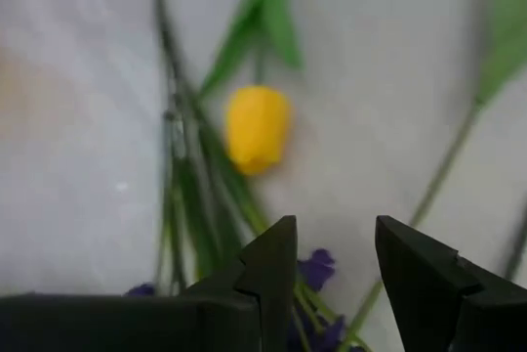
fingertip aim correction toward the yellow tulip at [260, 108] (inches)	left 1.4 / up 1.4
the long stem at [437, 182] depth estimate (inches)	6.9
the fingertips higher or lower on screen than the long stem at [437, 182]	lower
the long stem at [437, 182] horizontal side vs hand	right
